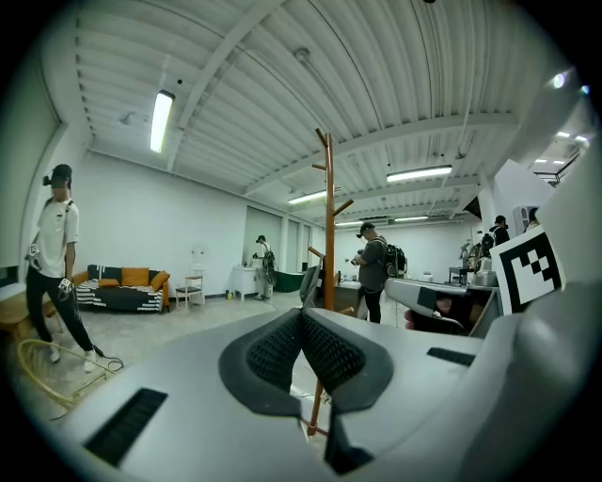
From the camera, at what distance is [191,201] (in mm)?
3321

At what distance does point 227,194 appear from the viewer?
4189 millimetres

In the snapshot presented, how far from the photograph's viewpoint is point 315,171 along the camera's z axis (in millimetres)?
3408

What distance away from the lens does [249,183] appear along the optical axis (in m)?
4.07

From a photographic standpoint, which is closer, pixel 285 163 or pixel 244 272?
pixel 285 163

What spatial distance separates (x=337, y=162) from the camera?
297.2 cm

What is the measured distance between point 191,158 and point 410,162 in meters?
5.18

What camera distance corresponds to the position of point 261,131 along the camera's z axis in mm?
2137

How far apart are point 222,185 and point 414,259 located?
822.6cm

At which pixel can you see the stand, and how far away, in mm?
[328,226], 632 mm

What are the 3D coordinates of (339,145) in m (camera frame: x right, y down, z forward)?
(0.726, -1.785, 2.368)

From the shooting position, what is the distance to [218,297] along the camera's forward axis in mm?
3853

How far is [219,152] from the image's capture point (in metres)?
2.62

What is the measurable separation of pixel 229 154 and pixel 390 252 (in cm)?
366.5

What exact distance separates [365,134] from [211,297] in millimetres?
5550

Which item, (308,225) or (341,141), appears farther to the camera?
(308,225)

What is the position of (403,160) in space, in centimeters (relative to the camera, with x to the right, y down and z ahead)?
(237.7, -182.0, 260.9)

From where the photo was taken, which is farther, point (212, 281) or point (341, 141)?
point (212, 281)
